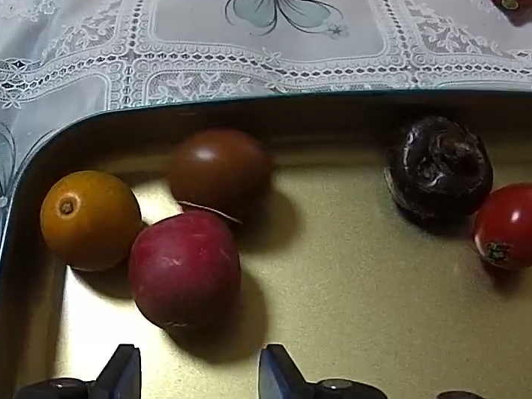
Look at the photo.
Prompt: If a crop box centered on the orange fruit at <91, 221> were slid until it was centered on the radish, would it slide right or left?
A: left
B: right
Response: B

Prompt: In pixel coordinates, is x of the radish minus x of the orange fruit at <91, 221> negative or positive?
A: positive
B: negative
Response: A

